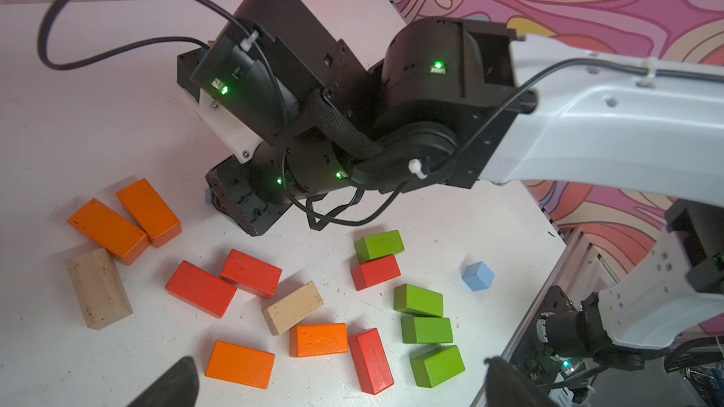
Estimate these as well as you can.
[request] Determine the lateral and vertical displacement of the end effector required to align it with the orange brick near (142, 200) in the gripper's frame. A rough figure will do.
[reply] left: 198 mm; down: 37 mm
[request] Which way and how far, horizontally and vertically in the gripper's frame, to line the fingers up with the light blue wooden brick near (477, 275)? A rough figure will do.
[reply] right: 214 mm; down: 195 mm
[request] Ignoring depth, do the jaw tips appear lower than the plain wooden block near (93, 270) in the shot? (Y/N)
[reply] Y
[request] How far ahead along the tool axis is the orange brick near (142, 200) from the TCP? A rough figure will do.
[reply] roughly 203 mm
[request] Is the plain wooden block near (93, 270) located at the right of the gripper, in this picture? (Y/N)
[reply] N
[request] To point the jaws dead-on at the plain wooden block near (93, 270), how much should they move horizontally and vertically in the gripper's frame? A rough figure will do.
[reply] left: 215 mm; down: 72 mm
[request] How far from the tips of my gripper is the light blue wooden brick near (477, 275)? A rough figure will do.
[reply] roughly 408 mm
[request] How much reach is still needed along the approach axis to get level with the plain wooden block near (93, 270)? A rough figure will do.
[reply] roughly 142 mm
